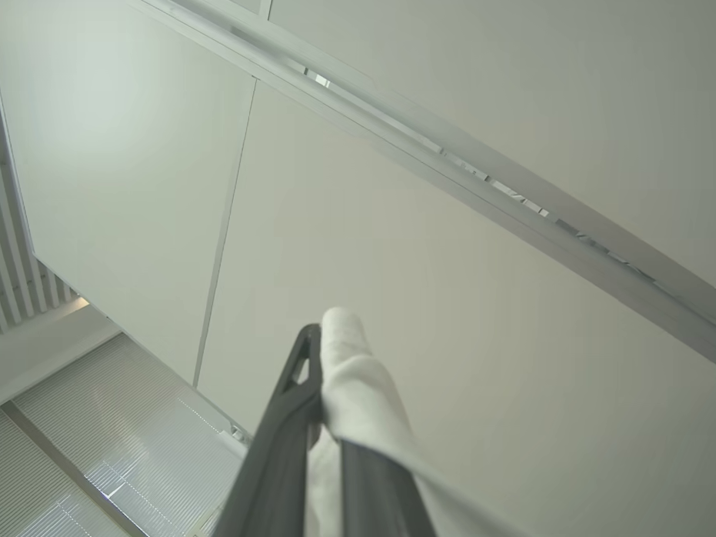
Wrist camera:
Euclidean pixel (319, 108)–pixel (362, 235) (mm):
190
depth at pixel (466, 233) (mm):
540
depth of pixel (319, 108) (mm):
539
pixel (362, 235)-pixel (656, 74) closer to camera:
pixel (656, 74)
